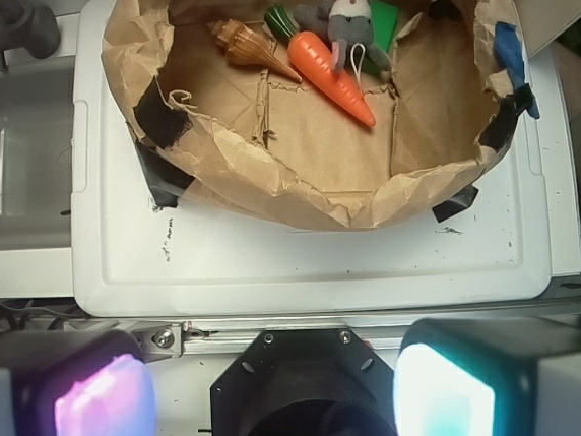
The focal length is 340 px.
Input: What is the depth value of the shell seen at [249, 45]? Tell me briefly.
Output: 26.5cm or so.
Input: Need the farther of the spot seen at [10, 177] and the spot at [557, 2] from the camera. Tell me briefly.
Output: I'd go with the spot seen at [10, 177].
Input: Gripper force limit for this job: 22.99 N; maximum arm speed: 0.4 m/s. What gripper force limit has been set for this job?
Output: 22.99 N
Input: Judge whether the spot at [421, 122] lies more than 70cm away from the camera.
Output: No
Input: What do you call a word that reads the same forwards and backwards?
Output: A palindrome
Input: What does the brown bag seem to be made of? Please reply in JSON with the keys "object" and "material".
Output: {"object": "brown bag", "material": "paper"}
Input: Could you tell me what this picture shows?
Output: An open brown paper bag holding a toy carrot, a spiral shell-shaped item and a grey plush toy sits on a white plastic surface, with parts of a gripper at the bottom of the view.
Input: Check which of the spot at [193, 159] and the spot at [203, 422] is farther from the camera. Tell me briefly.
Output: Looks like the spot at [203, 422].
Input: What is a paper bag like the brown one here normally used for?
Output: It is normally used for carrying or holding things such as groceries.
